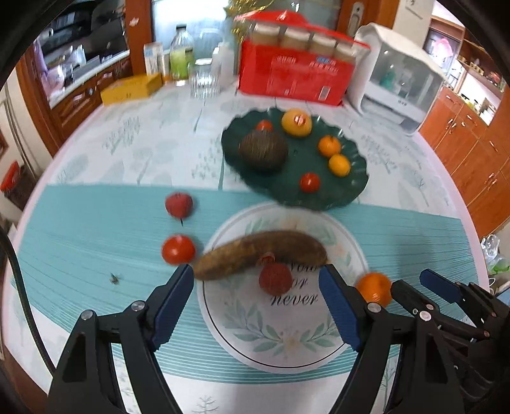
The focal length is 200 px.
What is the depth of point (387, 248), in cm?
23.6
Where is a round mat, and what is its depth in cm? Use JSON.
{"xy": [286, 337], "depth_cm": 17.0}
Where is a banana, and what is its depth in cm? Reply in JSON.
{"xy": [259, 253], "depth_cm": 18.6}
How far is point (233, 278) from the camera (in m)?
0.200
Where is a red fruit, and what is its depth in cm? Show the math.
Location: (275, 277)
Edge pixels: (259, 274), (292, 285)
Span in the image = √((292 − 259)² + (285 − 274)²) = 35 px
Actual span ≈ 3.4 cm
Distance = focal length × actual span / span in the image = 200 × 3.4 / 35 = 19.4 cm
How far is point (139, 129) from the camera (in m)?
0.329
